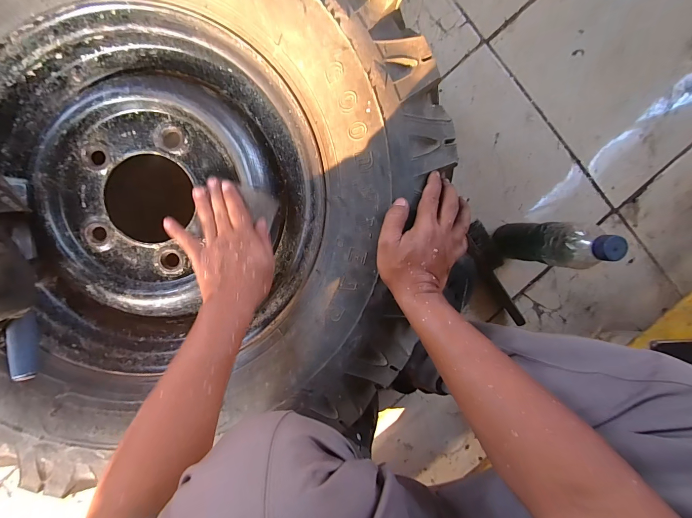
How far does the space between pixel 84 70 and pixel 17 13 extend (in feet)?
0.229

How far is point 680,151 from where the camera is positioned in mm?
616

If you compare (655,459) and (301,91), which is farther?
(301,91)

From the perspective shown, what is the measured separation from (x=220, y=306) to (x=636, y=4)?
0.869 meters

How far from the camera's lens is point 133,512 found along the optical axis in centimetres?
24.9

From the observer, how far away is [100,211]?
40.9 centimetres

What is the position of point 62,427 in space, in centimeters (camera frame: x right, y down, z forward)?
(-33.6, 20.0, 37.8)

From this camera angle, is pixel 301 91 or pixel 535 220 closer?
pixel 301 91

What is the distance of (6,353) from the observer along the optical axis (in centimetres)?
37.0

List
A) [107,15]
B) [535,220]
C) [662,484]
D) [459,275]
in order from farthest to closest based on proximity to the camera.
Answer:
[535,220] > [459,275] > [107,15] > [662,484]

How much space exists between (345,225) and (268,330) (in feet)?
0.551

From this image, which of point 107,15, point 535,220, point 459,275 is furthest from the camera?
point 535,220

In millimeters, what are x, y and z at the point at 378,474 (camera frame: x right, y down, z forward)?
(28, 186, 274)

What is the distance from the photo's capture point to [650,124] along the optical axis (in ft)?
1.986

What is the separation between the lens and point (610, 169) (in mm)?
602

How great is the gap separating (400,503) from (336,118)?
39.9 cm

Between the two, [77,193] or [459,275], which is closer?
[77,193]

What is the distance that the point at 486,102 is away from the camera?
1.895ft

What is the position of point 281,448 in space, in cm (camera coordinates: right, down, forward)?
(-4.3, 12.7, 21.2)

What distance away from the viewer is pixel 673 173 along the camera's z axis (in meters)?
0.604

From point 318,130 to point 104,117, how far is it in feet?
0.879

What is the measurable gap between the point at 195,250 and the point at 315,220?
0.148 meters

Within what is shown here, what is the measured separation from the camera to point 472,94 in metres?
0.577
